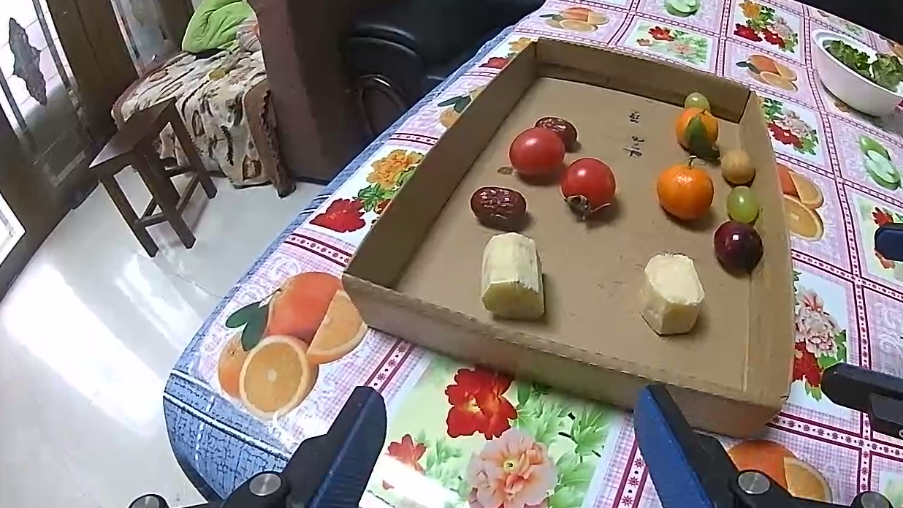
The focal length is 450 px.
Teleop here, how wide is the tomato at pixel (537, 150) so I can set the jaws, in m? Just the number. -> 0.035
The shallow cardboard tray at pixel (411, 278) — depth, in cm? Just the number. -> 24.1
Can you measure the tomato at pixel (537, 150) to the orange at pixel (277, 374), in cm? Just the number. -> 19.8
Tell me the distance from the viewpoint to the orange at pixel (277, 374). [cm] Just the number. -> 20.2
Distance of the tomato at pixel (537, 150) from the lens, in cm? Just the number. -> 27.2
